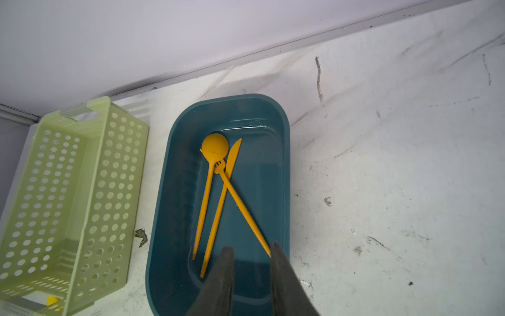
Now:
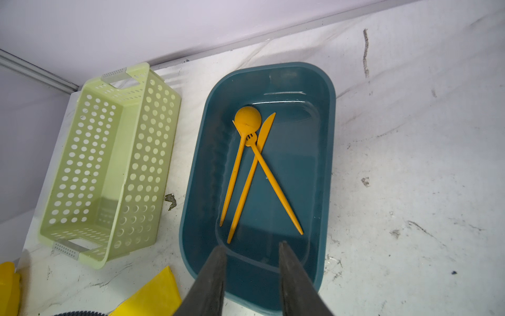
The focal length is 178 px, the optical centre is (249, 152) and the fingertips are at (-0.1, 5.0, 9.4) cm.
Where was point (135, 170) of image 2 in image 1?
[97, 211]
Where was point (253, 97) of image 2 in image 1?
[219, 124]
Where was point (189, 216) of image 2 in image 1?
[157, 253]
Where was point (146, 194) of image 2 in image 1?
[112, 234]
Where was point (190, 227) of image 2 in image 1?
[157, 267]
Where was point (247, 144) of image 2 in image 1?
[216, 171]
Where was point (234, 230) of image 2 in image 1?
[207, 262]
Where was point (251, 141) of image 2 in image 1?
[219, 168]
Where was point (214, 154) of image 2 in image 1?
[183, 184]
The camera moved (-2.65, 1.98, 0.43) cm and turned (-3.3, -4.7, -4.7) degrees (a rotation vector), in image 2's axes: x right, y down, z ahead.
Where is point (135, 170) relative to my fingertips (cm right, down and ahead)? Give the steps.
Same point in image 1: (97, 211)
Lens distortion: small
Without the rotation = (97, 211) rotated by (3.3, 4.7, 4.7) degrees = (119, 186)
Disparity in x = 119 - 135 = -16 px
Pixels from centre = 119 - 249 = -130 px
Depth = (focal length × move right - pixels from centre × move ahead) / disparity = (178 × (-2.65) - (-130) × 0.43) / (-16) = (-471.7 - (-55.9)) / (-16) = -415.8 / (-16) = 26.0 cm
Right of the camera = (x - centre x) × depth / focal length = (135 - 249) × 26.0 / 178 = -16.7 cm
Down from the camera = (y - centre y) × depth / focal length = (170 - 152) × 26.0 / 178 = 2.6 cm
From the fingertips = (right, down, depth) - fingertips = (-16.7, 2.6, 26.0) - (-0.1, 5.0, 9.4) = (-16.6, -2.4, 16.6) cm
Would the fingertips close on that exact spot? no
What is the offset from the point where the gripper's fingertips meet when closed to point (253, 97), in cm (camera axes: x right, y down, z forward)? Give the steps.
Same point in image 1: (219, 124)
Lens distortion: small
Without the rotation = (219, 124) rotated by (3.3, 4.7, 4.7) degrees = (236, 112)
Disparity in x = 236 - 253 = -17 px
Pixels from centre = 236 - 249 = -13 px
Depth = (focal length × move right - pixels from centre × move ahead) / disparity = (178 × (-2.65) - (-13) × 0.43) / (-17) = (-471.7 - (-5.59)) / (-17) = -466.11 / (-17) = 27.4 cm
Right of the camera ≈ 0.7 cm
Down from the camera ≈ -8.0 cm
From the fingertips = (right, down, depth) - fingertips = (0.7, -8.0, 27.4) - (-0.1, 5.0, 9.4) = (0.8, -13.0, 18.0) cm
Would the fingertips close on that exact spot? no
